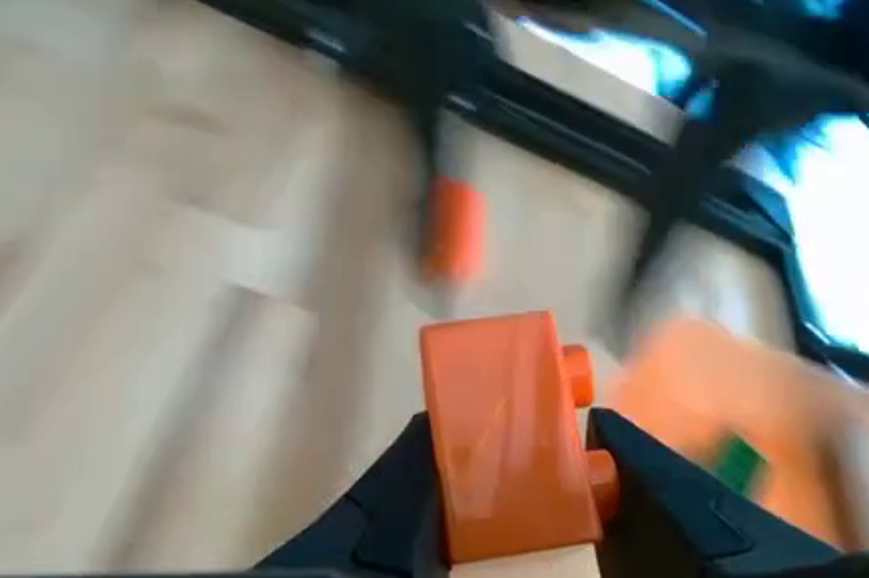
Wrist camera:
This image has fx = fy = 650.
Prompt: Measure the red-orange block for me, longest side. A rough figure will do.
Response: 3 centimeters

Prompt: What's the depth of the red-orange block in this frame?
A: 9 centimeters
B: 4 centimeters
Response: A

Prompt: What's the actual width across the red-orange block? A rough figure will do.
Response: 2 centimeters

